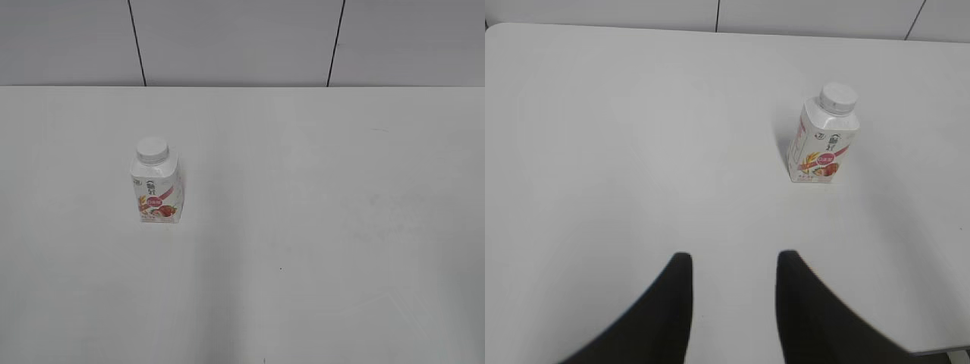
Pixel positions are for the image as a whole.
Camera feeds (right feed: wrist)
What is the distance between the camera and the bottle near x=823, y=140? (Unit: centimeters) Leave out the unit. 34
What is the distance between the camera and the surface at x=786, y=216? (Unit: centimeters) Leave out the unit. 36
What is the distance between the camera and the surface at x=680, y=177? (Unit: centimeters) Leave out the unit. 38
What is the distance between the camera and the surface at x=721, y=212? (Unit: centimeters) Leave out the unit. 36
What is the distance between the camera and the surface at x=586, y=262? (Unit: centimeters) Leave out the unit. 31
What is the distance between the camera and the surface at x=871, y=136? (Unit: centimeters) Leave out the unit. 46
